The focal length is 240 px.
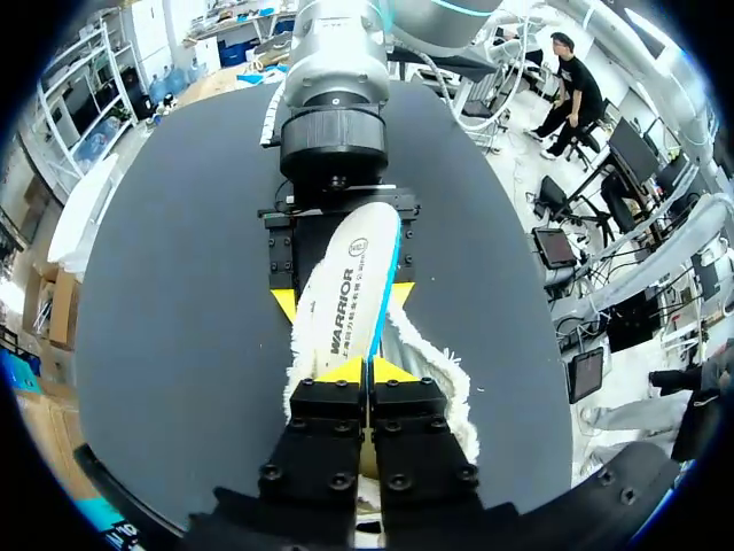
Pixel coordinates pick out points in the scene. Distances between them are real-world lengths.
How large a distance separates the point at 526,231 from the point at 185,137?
1735 mm

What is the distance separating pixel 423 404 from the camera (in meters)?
0.074

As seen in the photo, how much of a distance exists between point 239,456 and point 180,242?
0.792 feet

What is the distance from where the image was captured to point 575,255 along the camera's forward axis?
844 millimetres

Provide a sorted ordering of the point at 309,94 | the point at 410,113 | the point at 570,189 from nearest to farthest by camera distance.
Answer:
the point at 309,94 → the point at 410,113 → the point at 570,189

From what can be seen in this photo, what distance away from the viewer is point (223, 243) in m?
0.231

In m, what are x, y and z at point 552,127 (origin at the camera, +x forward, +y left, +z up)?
(1.743, -2.011, 1.560)

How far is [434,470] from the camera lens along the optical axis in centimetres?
4.7

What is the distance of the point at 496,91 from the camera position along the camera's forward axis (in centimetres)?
137.2

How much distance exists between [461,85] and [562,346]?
1.445 m

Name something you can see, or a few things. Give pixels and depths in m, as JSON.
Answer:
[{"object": "insole", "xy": [344, 293], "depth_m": 0.136}]

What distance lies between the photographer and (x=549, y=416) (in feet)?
0.611

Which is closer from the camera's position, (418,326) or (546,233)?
(418,326)

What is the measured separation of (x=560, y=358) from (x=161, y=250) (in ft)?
1.689

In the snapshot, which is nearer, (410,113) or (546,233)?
(410,113)

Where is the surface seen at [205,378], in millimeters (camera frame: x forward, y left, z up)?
(173, 153, -102)

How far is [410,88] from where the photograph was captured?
43.5cm

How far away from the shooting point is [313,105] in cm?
15.7
